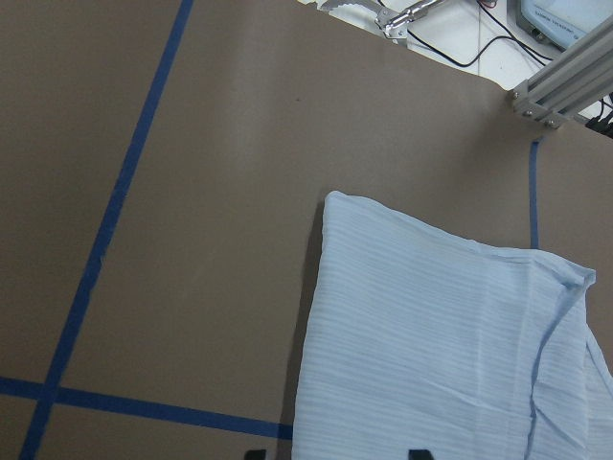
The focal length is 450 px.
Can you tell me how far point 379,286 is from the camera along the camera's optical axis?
1.262ft

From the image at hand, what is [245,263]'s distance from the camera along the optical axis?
0.352 metres

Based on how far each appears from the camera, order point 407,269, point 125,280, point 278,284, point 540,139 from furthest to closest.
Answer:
point 540,139 → point 407,269 → point 278,284 → point 125,280

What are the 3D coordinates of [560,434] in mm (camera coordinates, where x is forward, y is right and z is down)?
(400, 229, 182)

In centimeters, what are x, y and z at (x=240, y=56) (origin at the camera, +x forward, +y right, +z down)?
(41.1, -6.1, -16.3)

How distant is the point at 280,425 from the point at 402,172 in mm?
253

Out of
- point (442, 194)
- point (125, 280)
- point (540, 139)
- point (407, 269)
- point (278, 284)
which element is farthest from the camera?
point (540, 139)

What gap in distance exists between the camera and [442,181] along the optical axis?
0.448 m

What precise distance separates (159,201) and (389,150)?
0.223m

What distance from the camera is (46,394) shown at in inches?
11.03

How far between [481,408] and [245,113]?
0.327 m

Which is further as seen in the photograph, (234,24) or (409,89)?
(409,89)

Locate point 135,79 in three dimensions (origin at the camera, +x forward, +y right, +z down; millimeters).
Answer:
(367, -141, -127)

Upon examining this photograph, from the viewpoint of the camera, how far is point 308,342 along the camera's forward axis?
0.345 m

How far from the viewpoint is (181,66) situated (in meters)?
0.386

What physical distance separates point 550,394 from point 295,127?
0.340m

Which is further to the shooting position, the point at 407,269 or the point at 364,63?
the point at 364,63

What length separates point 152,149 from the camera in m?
0.354

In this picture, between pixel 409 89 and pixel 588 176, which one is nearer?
pixel 409 89

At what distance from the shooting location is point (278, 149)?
0.394 meters

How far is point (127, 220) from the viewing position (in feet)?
1.084

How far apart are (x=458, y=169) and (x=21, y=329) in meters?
0.403
